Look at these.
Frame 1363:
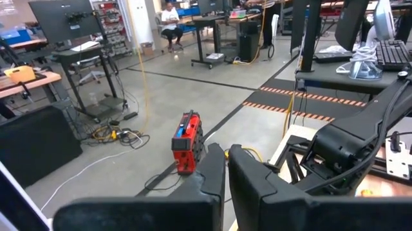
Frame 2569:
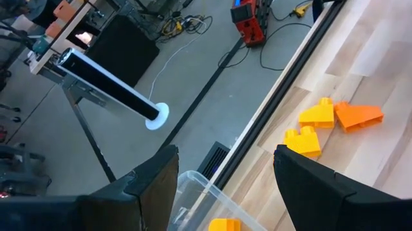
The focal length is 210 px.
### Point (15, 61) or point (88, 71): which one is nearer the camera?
point (88, 71)

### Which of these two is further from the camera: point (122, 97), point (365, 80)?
point (122, 97)

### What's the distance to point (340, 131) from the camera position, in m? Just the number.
0.41

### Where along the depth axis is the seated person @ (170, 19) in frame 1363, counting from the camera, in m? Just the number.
4.94

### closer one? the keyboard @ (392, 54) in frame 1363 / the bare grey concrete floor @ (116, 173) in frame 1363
keyboard

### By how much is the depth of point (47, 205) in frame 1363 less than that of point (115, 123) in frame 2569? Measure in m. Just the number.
0.68

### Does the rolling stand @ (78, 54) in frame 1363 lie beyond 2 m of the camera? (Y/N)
Y

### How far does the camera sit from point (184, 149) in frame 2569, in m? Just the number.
1.71

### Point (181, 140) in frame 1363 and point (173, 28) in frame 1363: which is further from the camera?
point (173, 28) in frame 1363

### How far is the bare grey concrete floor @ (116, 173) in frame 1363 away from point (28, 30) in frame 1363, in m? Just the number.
3.46

